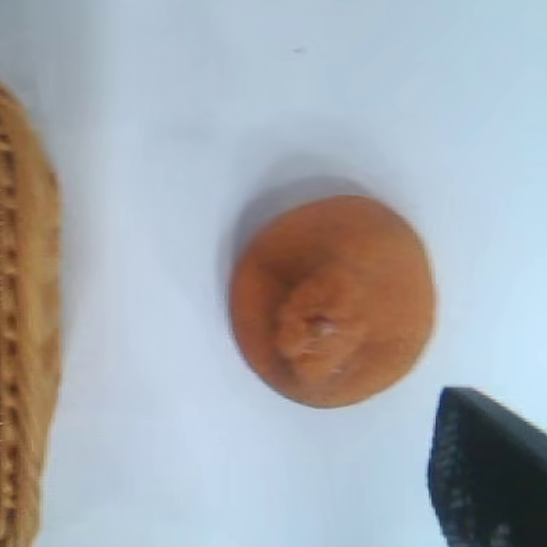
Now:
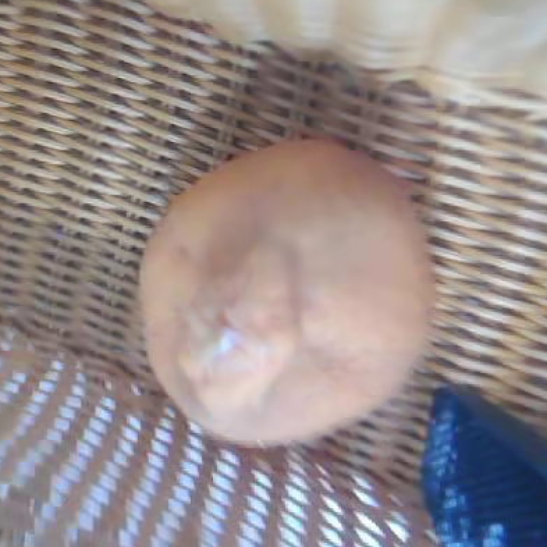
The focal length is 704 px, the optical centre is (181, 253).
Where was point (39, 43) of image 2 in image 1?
out of view
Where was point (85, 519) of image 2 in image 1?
out of view
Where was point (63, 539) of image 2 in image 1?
out of view
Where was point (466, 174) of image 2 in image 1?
out of view
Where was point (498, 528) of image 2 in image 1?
on the gripper
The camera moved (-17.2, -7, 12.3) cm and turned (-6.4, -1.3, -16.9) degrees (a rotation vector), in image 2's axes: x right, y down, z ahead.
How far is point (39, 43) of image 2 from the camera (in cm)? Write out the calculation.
Same point in image 1: out of view, so can't triangulate
Estimated depth ≈ 23.0 cm
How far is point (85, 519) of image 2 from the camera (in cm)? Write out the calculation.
Same point in image 1: out of view, so can't triangulate
Estimated depth ≈ 20.5 cm
